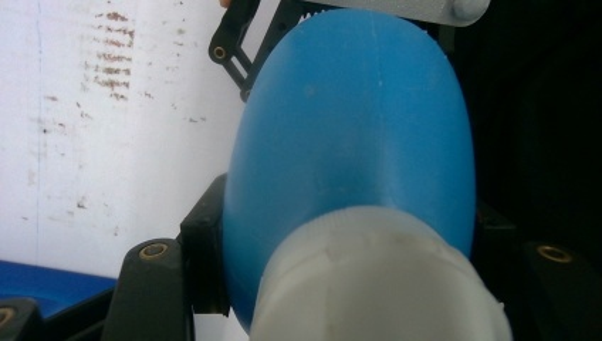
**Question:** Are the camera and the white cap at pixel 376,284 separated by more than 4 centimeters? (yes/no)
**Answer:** yes

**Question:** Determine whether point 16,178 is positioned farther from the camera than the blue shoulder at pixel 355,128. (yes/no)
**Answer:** yes

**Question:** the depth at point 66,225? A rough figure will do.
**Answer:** Maybe 0.31 meters.

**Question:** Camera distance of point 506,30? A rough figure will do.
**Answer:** 0.33 meters, roughly.

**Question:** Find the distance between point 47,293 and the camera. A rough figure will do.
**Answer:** 0.28 meters from the camera.

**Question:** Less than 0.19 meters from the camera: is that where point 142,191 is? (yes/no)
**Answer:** no

